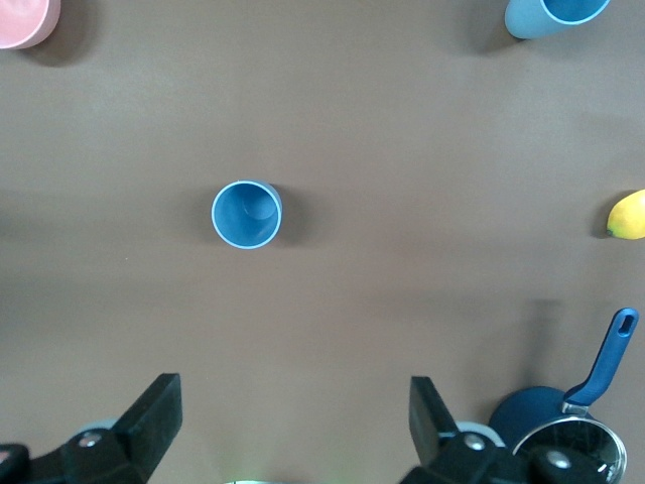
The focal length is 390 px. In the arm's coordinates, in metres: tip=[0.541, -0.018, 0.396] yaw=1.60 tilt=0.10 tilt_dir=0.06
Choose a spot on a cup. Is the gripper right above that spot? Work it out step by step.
Cup: at (247, 207)
Spot straight below the gripper: (313, 225)
Error right in the picture ≈ -0.091 m
Error up in the picture ≈ 0.028 m
Picture right, in the arm's axes = (cos(yaw), sin(yaw)) = (cos(1.60), sin(1.60)) = (-0.029, 1.000)
Picture up, in the arm's axes = (-sin(yaw), cos(yaw)) = (-1.000, -0.029)
Move = error right · picture right + error up · picture up = -0.091 · (-0.029, 1.000) + 0.028 · (-1.000, -0.029) = (-0.025, -0.092) m
Target = tip + move = (0.541, -0.018) + (-0.025, -0.092) = (0.516, -0.110) m
Distance to move = √((-0.025)² + (-0.092)²) = 0.095 m
Lined up (within 0.02 m)? 0.095 ≥ 0.02, so no
